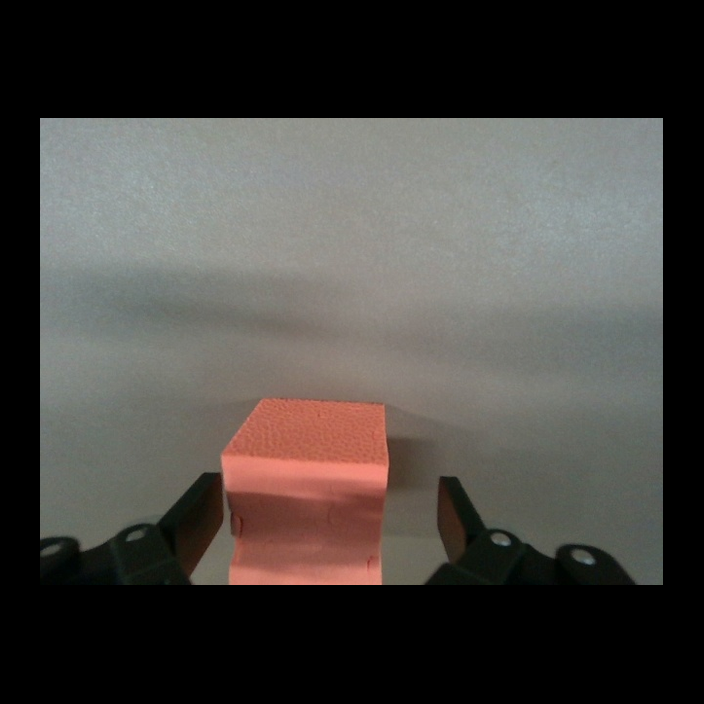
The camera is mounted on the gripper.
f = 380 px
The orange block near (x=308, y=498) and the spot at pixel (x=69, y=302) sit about 0.14 m from each other.
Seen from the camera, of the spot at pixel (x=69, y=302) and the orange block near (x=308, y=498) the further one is the spot at pixel (x=69, y=302).
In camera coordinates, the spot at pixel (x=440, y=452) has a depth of 0.18 m.
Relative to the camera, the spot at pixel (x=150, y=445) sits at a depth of 0.19 m.
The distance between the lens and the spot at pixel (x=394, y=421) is 0.18 m.
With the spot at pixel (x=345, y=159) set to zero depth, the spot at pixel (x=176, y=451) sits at 0.03 m.
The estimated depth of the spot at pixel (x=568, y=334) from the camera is 0.17 m.
